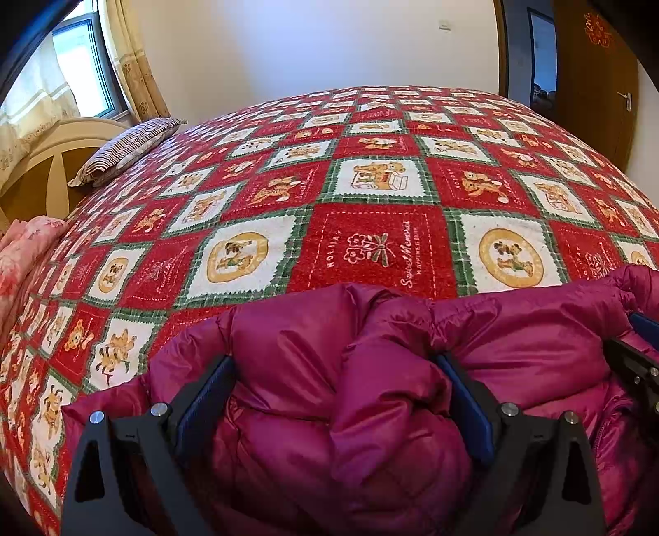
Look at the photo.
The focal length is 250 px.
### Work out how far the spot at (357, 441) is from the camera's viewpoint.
approx. 67 millimetres

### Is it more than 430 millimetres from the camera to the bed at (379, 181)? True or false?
false

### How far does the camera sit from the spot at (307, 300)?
approx. 108 millimetres

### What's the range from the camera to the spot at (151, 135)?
approx. 821 millimetres

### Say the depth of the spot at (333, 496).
approx. 64 millimetres

